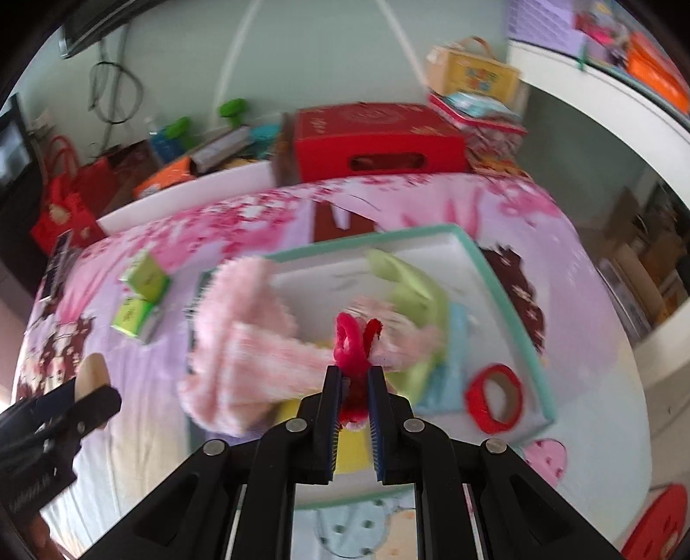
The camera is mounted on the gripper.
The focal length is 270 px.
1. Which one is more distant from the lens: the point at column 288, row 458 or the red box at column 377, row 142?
red box at column 377, row 142
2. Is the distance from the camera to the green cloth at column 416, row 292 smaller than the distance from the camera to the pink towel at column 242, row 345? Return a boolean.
False
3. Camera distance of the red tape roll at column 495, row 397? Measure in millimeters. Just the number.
189
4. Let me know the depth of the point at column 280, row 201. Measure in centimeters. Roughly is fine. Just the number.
38
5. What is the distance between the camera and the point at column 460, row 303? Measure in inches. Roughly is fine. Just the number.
10
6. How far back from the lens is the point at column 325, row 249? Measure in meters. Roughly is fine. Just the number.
0.28
